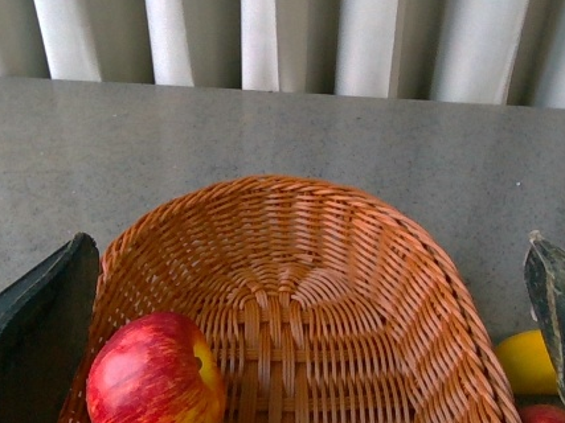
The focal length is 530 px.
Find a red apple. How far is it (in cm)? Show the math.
Location: (152, 384)
Edges: (86, 382), (224, 382)
Size in pixels = 224 − 86 = 138 px
True size ≈ 7.0 cm
Depth = focal length × true size ÷ size in pixels = 530 × 7.0 ÷ 138 = 26.9 cm
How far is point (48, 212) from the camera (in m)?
0.498
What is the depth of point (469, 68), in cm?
66.7
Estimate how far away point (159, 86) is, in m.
0.727
